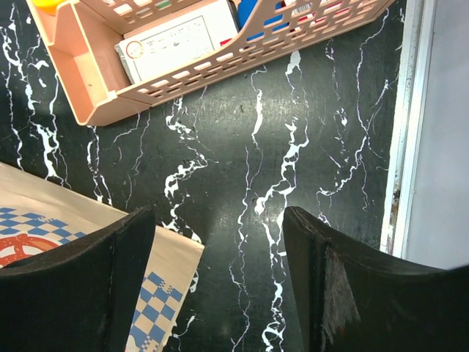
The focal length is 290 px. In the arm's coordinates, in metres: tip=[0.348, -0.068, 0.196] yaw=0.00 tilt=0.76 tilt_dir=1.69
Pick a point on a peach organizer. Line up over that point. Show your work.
Peach organizer: at (75, 21)
Going straight down, the gripper lands at: (240, 173)
Gap right in the picture ≈ -0.144 m
Gap up in the picture ≈ 0.142 m
Picture right, in the arm's axes = (cos(yaw), sin(yaw)) = (cos(0.00), sin(0.00)) = (1.000, 0.000)
Picture up, in the arm's axes = (-sin(yaw), cos(yaw)) = (0.000, 1.000)
Move = gap right × picture right + gap up × picture up = -0.144 × (1.000, 0.000) + 0.142 × (0.000, 1.000) = (-0.144, 0.142) m
Target = tip + move = (0.348, -0.068) + (-0.144, 0.142) = (0.204, 0.074) m
Length of the move = √((-0.144)² + 0.142²) = 0.202 m
Lined up before moving (within 0.02 m)? 0.202 ≥ 0.02, so no
